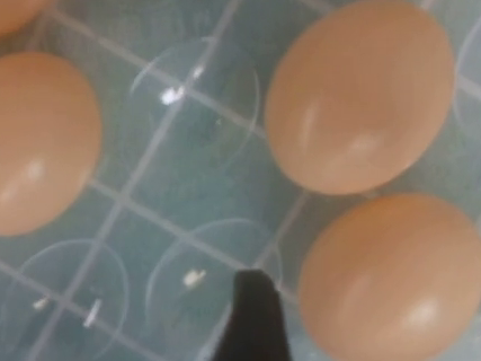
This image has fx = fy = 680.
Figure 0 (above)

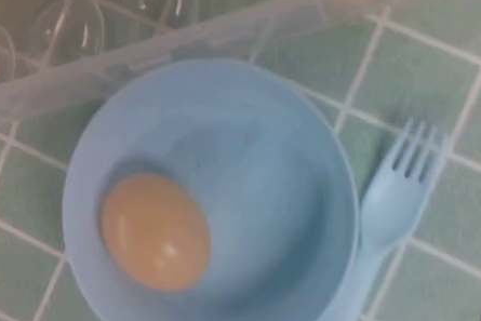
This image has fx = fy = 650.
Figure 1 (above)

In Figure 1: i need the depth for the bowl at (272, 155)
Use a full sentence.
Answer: Seen from the camera, the bowl at (272, 155) lies at a depth of 296 mm.
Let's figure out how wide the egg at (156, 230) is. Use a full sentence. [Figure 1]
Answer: Width-wise, the egg at (156, 230) comes in at 42 mm.
